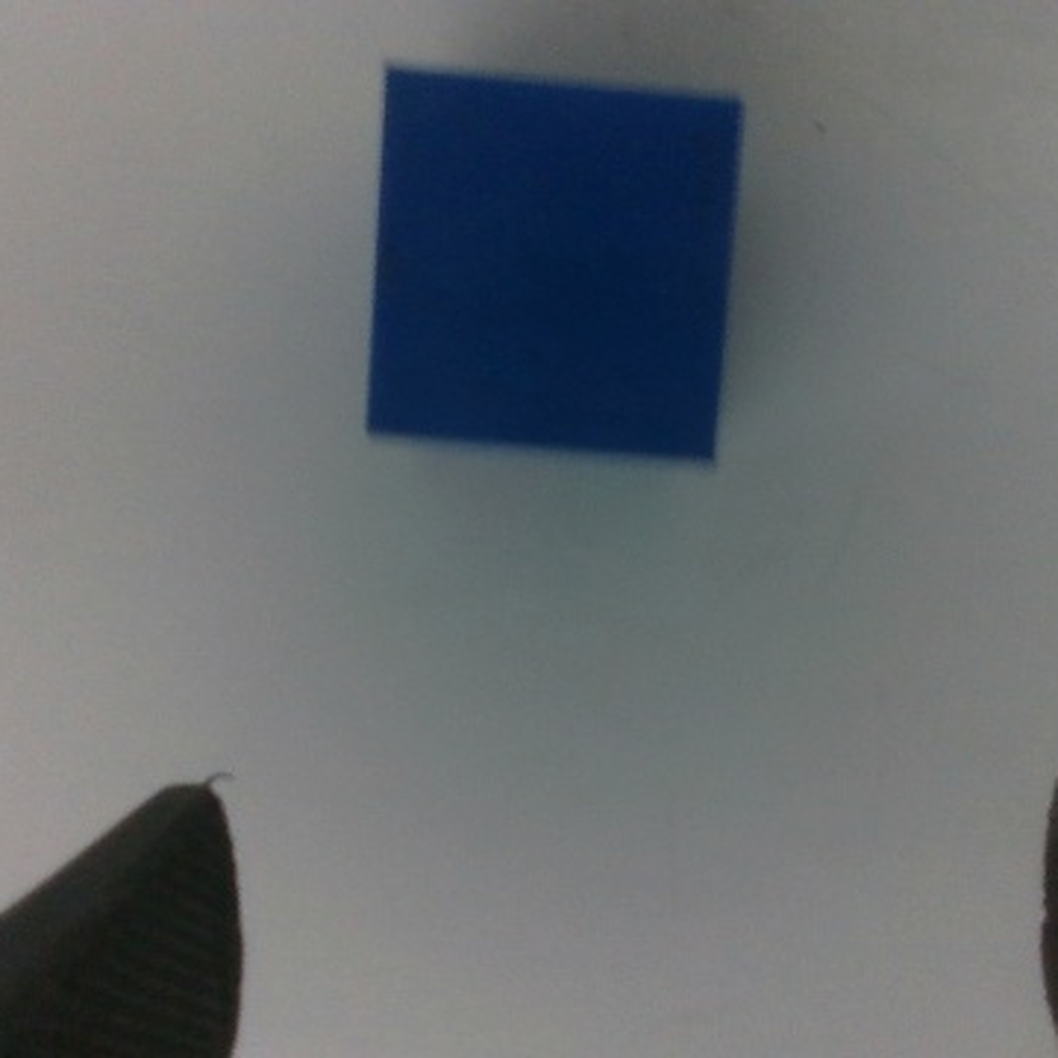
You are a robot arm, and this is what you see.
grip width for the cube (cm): 4.8
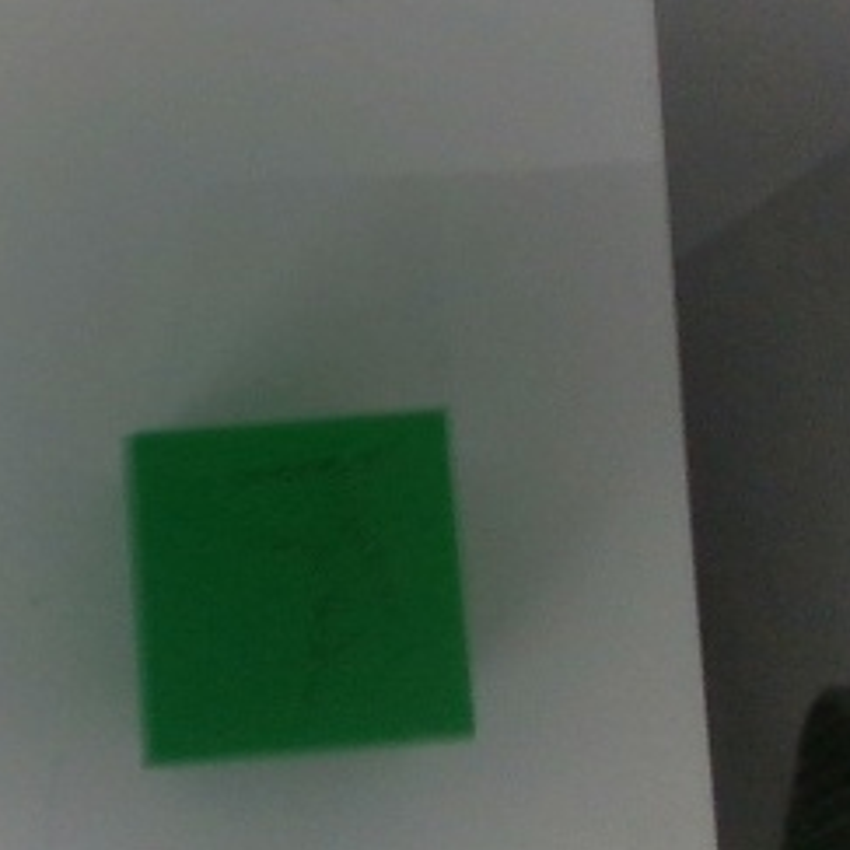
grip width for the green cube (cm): 4.8
